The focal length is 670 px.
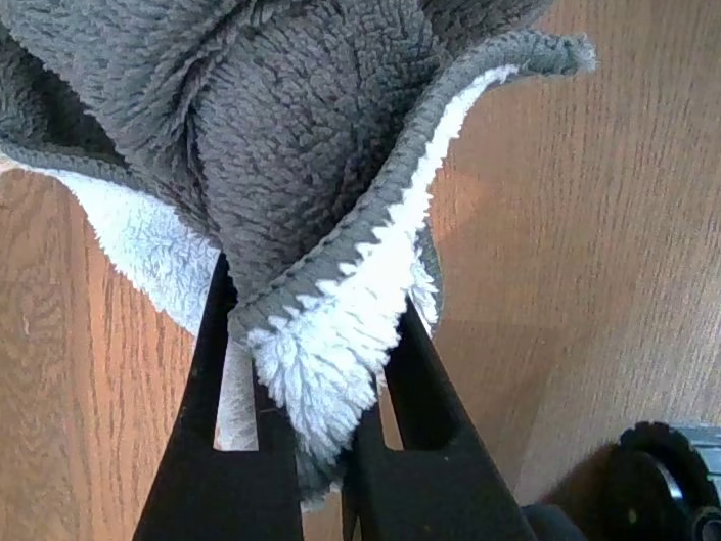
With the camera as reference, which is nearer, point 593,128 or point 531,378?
point 593,128

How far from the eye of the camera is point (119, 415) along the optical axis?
0.52m

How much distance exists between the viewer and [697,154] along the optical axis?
50.5cm

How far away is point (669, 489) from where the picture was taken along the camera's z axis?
0.49 meters

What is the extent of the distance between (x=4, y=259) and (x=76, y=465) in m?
0.19

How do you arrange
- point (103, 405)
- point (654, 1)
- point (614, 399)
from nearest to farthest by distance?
point (654, 1) < point (103, 405) < point (614, 399)

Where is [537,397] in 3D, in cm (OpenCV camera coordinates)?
(13.8, 10.3, 56.8)

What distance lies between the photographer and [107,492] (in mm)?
547

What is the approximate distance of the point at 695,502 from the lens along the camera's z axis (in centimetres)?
47.8

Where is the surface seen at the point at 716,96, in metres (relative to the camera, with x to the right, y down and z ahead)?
(0.230, -0.114, 0.490)

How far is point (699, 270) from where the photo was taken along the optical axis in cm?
54.1

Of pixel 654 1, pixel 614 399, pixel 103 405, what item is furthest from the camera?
pixel 614 399

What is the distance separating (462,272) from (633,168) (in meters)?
0.13

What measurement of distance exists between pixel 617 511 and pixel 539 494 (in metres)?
0.07

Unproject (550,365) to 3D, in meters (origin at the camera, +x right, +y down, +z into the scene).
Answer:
(0.145, 0.076, 0.558)

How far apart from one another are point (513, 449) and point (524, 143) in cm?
25.8

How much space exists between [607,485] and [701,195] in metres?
0.24

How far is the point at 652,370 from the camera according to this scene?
572mm

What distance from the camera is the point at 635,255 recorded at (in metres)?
0.53

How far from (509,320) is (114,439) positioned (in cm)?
33.1

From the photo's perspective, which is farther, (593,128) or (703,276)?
(703,276)

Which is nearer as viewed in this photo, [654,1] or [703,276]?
[654,1]

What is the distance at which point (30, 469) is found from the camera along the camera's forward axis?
1.724ft
